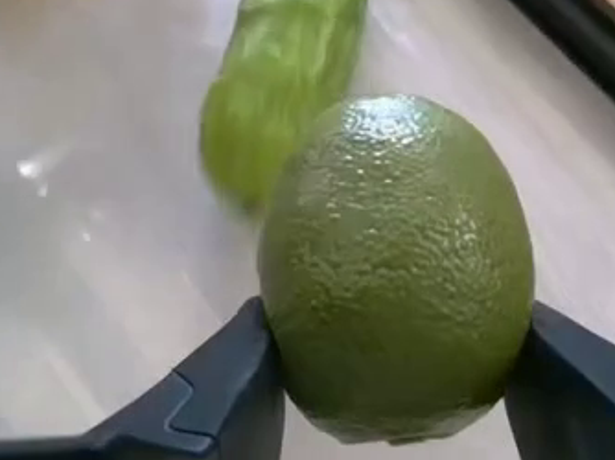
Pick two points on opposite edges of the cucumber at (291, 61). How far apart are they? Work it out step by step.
Physical span ≈ 4.3 cm
Opposite edges: (230, 39), (348, 82)
Span in pixels = √((348 - 230)² + (82 - 39)²) = 126 px
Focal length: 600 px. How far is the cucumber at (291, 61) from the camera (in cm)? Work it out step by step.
Depth = focal length × physical span / span in pixels = 600 × 4.3 / 126 = 20.5 cm
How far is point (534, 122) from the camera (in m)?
0.238
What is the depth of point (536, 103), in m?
0.240
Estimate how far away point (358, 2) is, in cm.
21.3
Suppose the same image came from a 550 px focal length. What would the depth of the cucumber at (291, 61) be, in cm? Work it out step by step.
Depth = focal length × physical span / span in pixels = 550 × 4.3 / 126 = 18.8 cm
